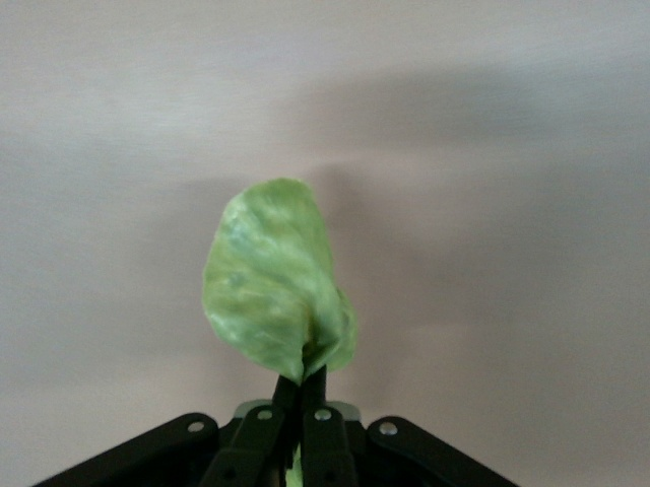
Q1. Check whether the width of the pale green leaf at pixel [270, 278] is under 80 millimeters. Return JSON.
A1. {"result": true}

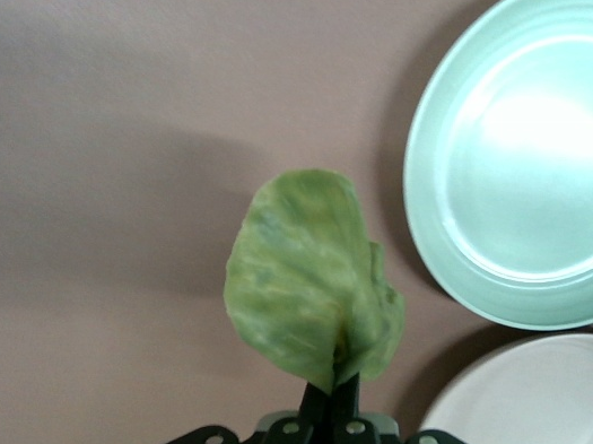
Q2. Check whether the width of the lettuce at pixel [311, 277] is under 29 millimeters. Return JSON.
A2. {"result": false}

